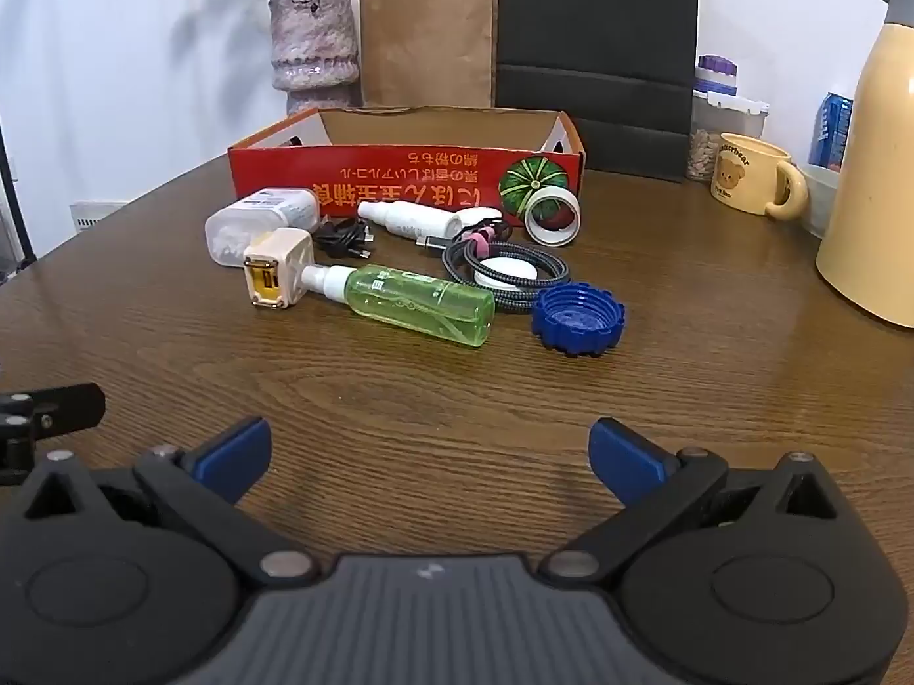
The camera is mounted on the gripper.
### If you measured straight from the green spray bottle located at (414, 301) to the white-lidded jar located at (272, 209) with a ruler, what would you get? Reply in plain English.
~15.3 centimetres

### How broad is the green spray bottle? Reply in plain English.
About 3.2 centimetres, judging by the image.

### From where the camera stands, is the green spray bottle or the red cardboard box located at (450, 159) closer? Reply in plain English.
The green spray bottle is closest.

### Estimate the camera's range to the white-lidded jar located at (272, 209). Reply in plain English.
I'd say 35.1 centimetres.

### Find the depth of the tape roll located at (545, 236). Reply in plain English.
About 39.4 centimetres from the camera.

